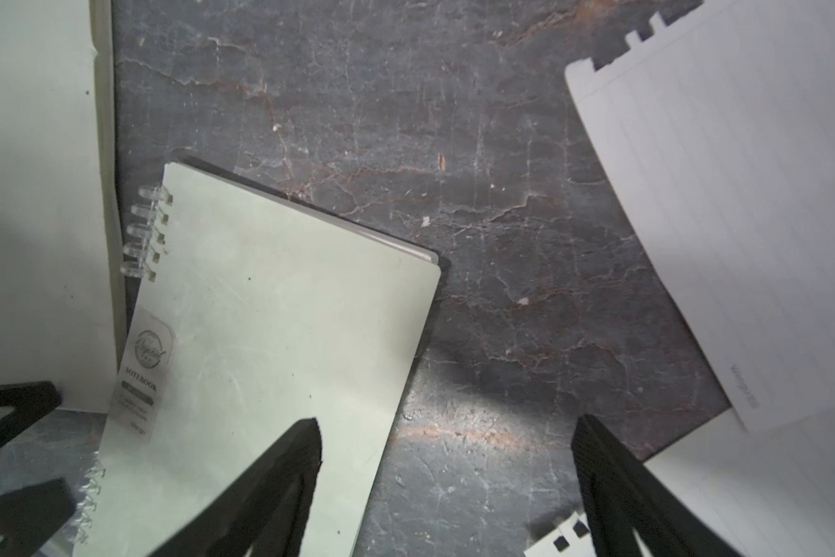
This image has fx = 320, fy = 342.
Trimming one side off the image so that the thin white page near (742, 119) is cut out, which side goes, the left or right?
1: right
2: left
1

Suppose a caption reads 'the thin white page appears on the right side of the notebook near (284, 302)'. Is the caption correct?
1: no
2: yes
2

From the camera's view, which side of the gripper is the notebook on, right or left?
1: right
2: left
2

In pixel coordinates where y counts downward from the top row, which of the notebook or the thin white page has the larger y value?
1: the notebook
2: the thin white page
1

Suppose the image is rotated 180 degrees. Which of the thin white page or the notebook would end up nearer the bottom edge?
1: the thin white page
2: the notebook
1

